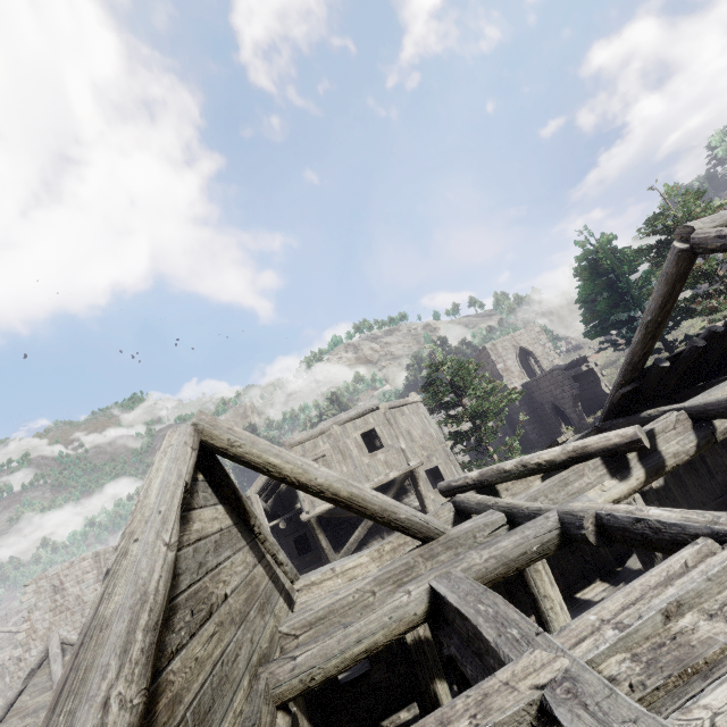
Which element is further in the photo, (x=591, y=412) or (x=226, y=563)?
(x=591, y=412)

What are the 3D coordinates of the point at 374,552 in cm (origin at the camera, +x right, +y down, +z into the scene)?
(25, 430, 827)

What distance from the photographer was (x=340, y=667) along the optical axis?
13.6 ft

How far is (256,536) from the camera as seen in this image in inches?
253

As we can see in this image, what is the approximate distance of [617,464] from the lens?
6.98 m

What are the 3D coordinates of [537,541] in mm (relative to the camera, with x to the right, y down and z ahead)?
(2267, 2312, 4727)

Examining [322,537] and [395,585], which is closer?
[395,585]

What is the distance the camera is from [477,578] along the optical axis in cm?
456

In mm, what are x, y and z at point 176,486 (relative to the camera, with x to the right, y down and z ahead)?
(-1794, 1183, 3490)

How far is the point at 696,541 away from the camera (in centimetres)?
300

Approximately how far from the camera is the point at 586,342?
74375mm

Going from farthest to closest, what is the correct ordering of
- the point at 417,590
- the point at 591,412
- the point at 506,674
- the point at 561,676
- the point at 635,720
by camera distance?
the point at 591,412 → the point at 417,590 → the point at 506,674 → the point at 561,676 → the point at 635,720

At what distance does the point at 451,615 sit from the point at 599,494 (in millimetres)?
4353

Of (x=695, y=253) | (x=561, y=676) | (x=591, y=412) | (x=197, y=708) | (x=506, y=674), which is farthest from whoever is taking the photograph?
(x=591, y=412)

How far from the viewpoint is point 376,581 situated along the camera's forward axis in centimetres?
583

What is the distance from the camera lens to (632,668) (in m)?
2.28

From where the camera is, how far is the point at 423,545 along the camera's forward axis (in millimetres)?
6320

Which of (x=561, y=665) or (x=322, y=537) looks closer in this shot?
(x=561, y=665)

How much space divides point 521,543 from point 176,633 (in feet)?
13.1

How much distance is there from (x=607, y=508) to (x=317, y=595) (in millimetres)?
6262

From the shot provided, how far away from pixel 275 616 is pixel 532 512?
430 centimetres

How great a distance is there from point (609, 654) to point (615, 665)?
0.24ft

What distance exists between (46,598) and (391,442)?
26835 millimetres
